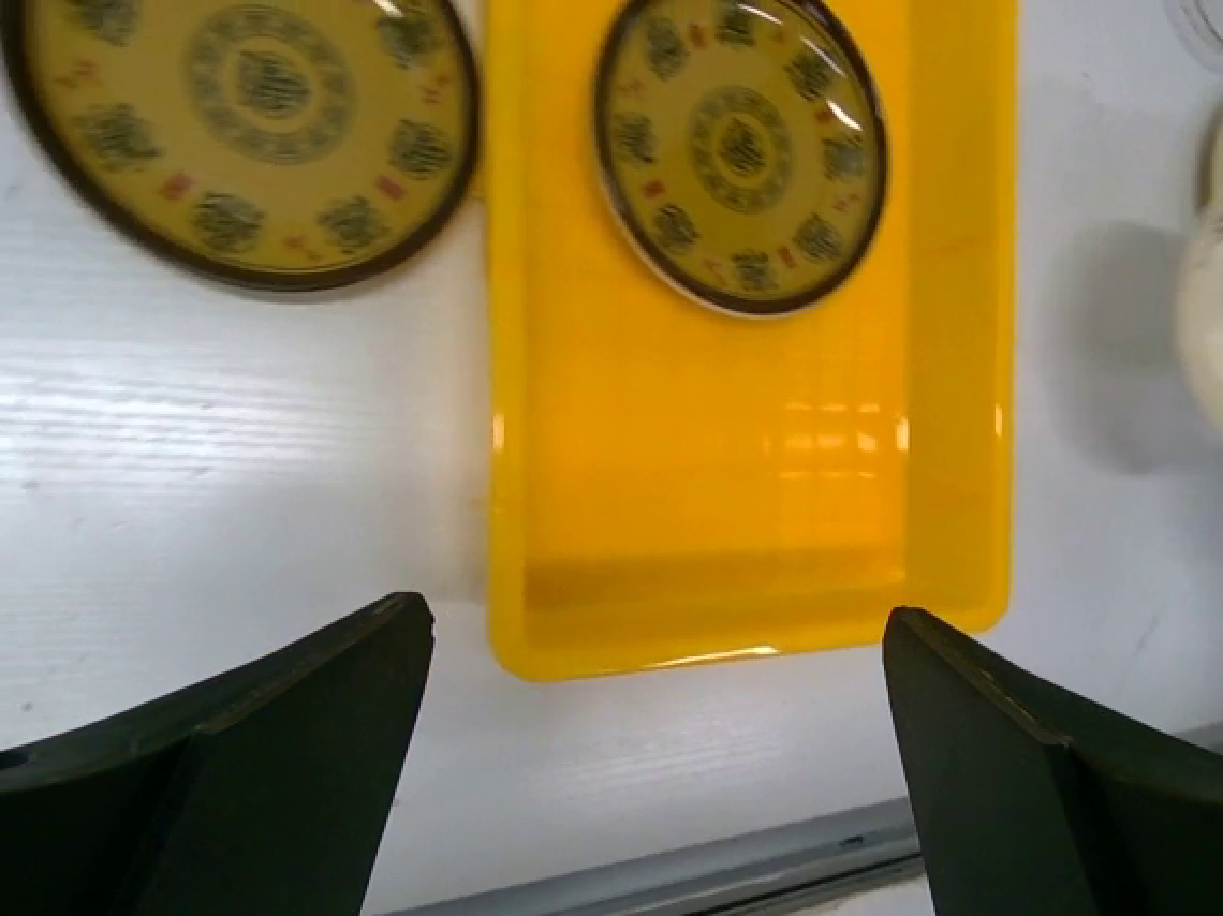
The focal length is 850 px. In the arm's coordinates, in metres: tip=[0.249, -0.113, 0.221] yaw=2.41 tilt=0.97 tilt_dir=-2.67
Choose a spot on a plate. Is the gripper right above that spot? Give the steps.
Plate: at (741, 134)
Going straight down, the gripper lands at: (426, 559)
Offset right in the picture ≈ 0.132 m
Offset up in the picture ≈ 0.190 m
Picture right, in the arm's axes = (cos(yaw), sin(yaw)) = (cos(2.41), sin(2.41)) = (-0.744, 0.668)
Picture up, in the arm's axes = (-sin(yaw), cos(yaw)) = (-0.668, -0.744)
Move = offset right × picture right + offset up × picture up = 0.132 × (-0.744, 0.668) + 0.190 × (-0.668, -0.744) = (-0.225, -0.053) m
Goal = tip + move = (0.249, -0.113) + (-0.225, -0.053) = (0.024, -0.166) m
Length of the move = √((-0.225)² + (-0.053)²) = 0.231 m
Lined up (within 0.02 m)? 0.231 ≥ 0.02, so no
